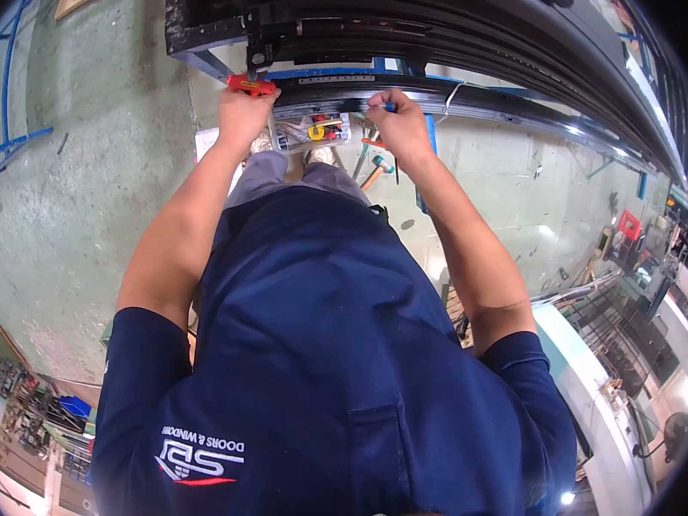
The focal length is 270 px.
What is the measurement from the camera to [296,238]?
240 millimetres

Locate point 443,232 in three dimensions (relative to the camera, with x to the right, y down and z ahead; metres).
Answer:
(0.138, -0.035, 0.346)

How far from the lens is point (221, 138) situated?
295mm

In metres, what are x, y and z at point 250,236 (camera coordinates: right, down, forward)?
(-0.101, -0.024, 0.275)

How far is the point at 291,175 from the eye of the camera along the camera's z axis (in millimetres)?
1194

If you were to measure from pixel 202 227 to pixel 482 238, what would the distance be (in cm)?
34.8

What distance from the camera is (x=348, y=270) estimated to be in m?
0.222

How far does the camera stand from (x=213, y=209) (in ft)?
0.974

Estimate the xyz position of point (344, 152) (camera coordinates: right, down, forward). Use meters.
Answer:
(0.008, -0.520, 1.231)

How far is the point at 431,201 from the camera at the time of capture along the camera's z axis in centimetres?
33.9

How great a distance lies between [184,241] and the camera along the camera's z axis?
26.3 cm

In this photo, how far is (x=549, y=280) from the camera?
232.3 cm

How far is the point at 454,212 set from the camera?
318 millimetres
